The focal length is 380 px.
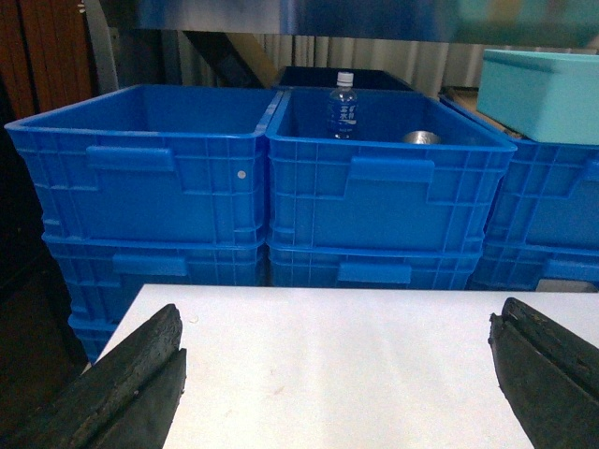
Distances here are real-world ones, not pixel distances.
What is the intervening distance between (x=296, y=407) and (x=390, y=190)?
0.924 feet

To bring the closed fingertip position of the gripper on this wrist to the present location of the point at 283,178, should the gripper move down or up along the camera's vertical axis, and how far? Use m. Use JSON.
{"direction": "up", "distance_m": 0.094}

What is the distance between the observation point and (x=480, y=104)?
663 mm

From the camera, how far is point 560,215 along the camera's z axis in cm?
54.7

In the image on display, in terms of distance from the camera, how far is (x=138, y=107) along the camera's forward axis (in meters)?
0.79

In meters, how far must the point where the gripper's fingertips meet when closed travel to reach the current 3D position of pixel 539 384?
0.05

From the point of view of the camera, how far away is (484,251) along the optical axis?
1.901 feet

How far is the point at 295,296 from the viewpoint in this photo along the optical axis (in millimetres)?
520

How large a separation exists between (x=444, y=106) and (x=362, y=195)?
0.37 metres

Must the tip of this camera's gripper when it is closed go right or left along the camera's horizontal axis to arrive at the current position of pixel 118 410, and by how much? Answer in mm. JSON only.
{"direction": "left", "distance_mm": 47}

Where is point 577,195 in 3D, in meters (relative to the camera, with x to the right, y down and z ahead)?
(0.380, -0.054, 0.531)

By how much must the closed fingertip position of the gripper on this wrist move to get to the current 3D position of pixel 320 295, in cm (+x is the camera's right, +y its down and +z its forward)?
(0.9, 6.2, 42.4)

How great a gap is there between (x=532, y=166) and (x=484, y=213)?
92 mm

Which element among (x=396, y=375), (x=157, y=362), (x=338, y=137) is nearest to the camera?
(x=157, y=362)

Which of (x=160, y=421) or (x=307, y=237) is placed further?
(x=307, y=237)

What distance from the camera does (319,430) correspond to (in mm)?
351

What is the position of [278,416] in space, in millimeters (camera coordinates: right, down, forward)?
(-28, 176, 362)

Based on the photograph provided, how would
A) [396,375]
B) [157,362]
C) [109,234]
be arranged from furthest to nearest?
[109,234], [396,375], [157,362]

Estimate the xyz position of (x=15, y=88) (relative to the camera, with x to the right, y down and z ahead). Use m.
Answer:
(-0.602, -0.301, 0.774)

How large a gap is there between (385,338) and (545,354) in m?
0.40

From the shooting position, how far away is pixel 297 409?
0.37 metres

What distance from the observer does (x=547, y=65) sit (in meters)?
0.46

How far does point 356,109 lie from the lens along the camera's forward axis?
0.77 metres

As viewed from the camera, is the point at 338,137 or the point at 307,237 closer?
the point at 307,237

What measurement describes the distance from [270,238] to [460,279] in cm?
28.9

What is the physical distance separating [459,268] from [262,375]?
1.056 feet

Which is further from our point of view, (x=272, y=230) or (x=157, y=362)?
(x=272, y=230)
